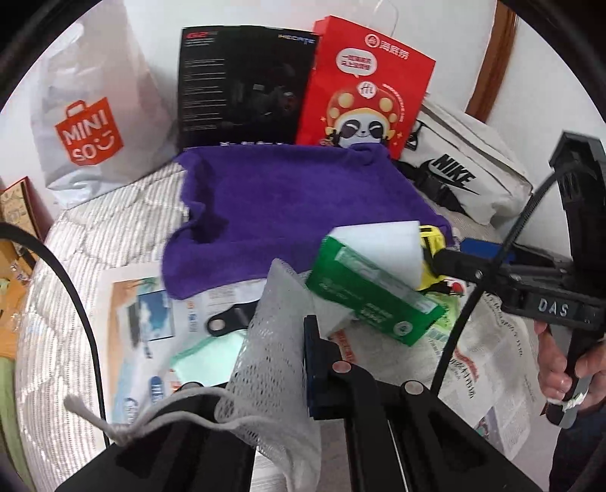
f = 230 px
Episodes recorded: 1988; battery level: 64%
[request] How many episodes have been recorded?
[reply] 1988 episodes have been recorded.
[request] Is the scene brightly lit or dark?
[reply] Bright
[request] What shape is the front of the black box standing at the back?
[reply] The front of the black box is rectangular.
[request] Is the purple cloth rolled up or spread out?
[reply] Spread out
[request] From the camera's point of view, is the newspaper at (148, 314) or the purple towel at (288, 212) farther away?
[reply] the purple towel
